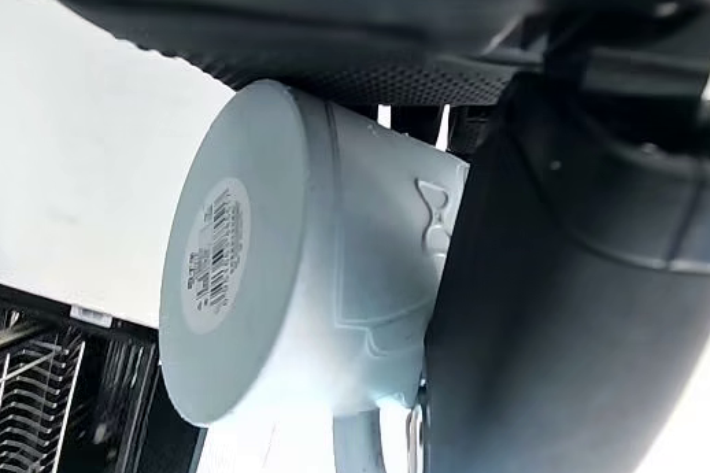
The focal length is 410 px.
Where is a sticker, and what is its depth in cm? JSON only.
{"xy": [217, 257], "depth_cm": 8.4}
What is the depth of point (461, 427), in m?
0.07
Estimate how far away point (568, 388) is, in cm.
5.7
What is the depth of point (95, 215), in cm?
55.9
